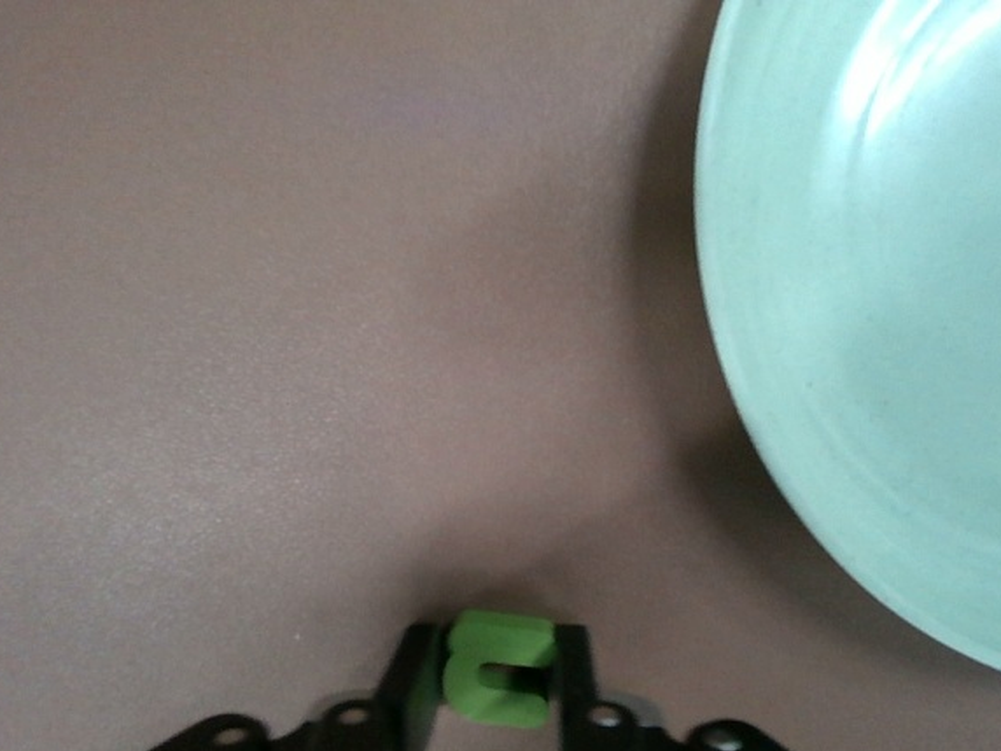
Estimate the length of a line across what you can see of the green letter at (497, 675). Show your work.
True size ≈ 2.4 cm
Edge pixels: (492, 723), (504, 613)
Size in pixels = sqrt((504 - 492)^2 + (723 - 613)^2) = 111 px
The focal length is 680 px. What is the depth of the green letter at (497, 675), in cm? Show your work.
Distance from the camera = focal length * true size / size in pixels = 680 * 2.4 / 111 = 14.7 cm
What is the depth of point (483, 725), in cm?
15.9
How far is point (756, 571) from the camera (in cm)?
15.5
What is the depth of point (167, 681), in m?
0.157
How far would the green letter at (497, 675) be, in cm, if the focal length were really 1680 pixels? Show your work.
Distance from the camera = focal length * true size / size in pixels = 1680 * 2.4 / 111 = 36.3 cm
